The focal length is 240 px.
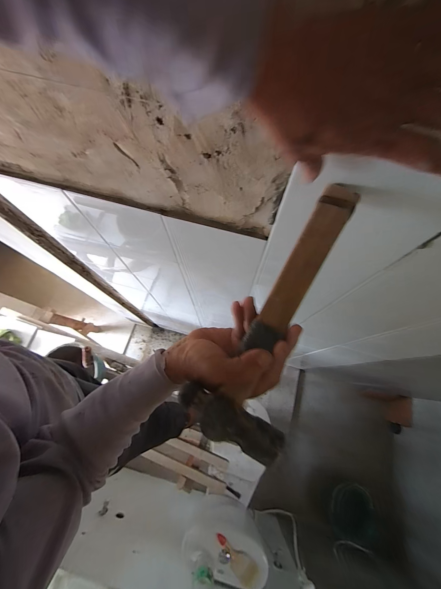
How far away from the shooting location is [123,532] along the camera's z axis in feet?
3.759

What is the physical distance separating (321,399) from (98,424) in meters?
1.798

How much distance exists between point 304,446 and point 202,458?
44.84 inches

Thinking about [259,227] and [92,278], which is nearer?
[259,227]

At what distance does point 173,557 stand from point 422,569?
117.7 centimetres

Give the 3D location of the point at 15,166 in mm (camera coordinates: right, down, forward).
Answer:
(-373, -236, 441)

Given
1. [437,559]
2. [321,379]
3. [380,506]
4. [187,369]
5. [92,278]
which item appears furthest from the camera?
[321,379]

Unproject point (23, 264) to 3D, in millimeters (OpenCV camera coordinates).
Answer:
(-1627, -253, 2028)

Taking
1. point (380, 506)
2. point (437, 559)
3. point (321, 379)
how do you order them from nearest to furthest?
point (437, 559), point (380, 506), point (321, 379)

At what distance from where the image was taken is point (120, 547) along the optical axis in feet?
3.542

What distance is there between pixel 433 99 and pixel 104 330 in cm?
217.7

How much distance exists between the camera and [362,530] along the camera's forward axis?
1345 millimetres

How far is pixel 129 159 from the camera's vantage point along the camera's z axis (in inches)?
13.75

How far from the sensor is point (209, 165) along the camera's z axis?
320mm

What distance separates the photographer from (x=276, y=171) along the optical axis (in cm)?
29.5

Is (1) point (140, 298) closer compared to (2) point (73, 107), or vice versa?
(2) point (73, 107)

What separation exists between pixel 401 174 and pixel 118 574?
5.052ft

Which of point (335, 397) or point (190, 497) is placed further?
point (335, 397)

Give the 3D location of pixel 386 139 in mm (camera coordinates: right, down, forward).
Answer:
(118, -110, 165)

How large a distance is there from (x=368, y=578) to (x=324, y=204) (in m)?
1.700

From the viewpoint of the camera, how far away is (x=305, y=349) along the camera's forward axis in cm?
116.6

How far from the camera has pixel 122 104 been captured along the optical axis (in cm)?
27.2

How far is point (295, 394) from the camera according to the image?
6.109ft
